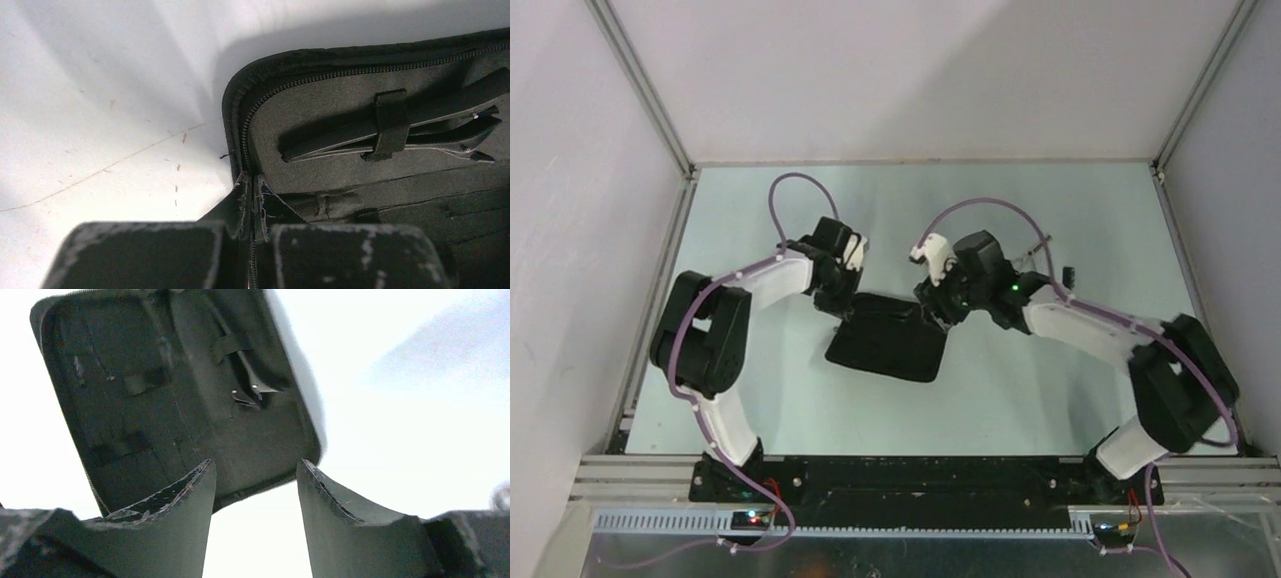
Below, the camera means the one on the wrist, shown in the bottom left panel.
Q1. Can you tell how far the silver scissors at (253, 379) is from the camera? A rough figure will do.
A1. 22 cm.

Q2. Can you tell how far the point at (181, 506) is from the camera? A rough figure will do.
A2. 8 cm.

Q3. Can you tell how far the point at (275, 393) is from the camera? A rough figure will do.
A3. 23 cm.

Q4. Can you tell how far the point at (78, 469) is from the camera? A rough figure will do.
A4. 25 cm.

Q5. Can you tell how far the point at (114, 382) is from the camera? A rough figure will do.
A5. 22 cm.

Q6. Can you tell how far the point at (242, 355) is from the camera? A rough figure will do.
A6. 22 cm.

